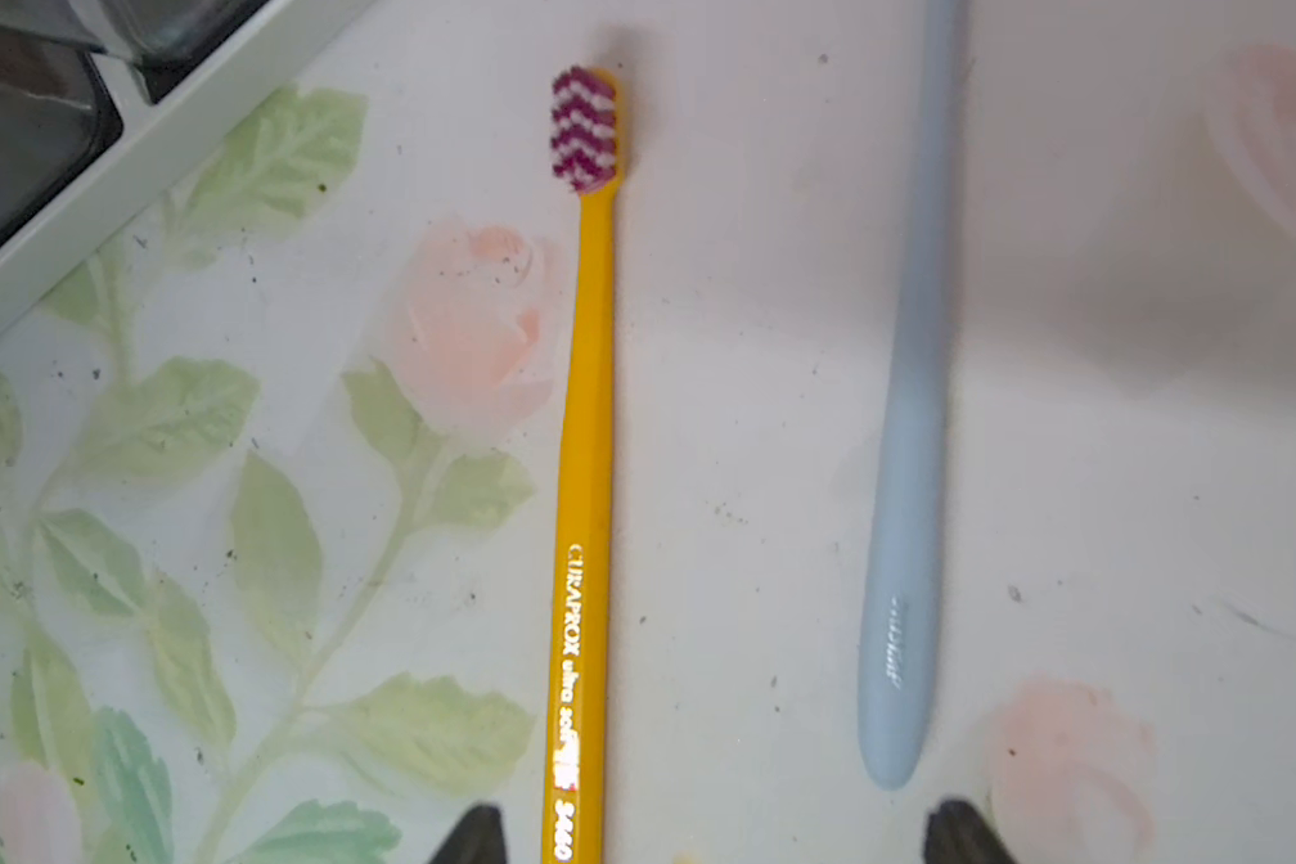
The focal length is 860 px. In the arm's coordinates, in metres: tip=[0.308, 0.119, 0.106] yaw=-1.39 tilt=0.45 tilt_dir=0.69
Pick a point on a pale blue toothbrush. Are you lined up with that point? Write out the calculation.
Pale blue toothbrush: pixel (905, 550)
Where the gripper would land: (822, 559)
Gap right in the image ≈ 0.018 m
Gap up in the image ≈ 0.004 m
Image right, in the arm's axes = (cos(yaw), sin(yaw)) = (cos(-1.39), sin(-1.39)) = (0.180, -0.984)
Image up, in the arm's axes = (-sin(yaw), cos(yaw)) = (0.984, 0.180)
Move = gap right · image right + gap up · image up = 0.018 · (0.180, -0.984) + 0.004 · (0.984, 0.180) = (0.007, -0.017) m
Goal = tip + move = (0.308, 0.119) + (0.007, -0.017) = (0.315, 0.102) m
Distance to move = √(0.007² + (-0.017)²) = 0.018 m
Lined up (within 0.02 m)? 0.018 < 0.02, so yes
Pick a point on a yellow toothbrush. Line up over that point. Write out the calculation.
Yellow toothbrush: pixel (588, 148)
Where the gripper would land: (822, 559)
Gap right in the image ≈ -0.047 m
Gap up in the image ≈ 0.082 m
Image right, in the arm's axes = (cos(yaw), sin(yaw)) = (cos(-1.39), sin(-1.39)) = (0.180, -0.984)
Image up, in the arm's axes = (-sin(yaw), cos(yaw)) = (0.984, 0.180)
Move = gap right · image right + gap up · image up = -0.047 · (0.180, -0.984) + 0.082 · (0.984, 0.180) = (0.072, 0.061) m
Goal = tip + move = (0.308, 0.119) + (0.072, 0.061) = (0.380, 0.180) m
Distance to move = √(0.072² + 0.061²) = 0.094 m
Lined up before moving (within 0.02 m)? 0.094 ≥ 0.02, so no
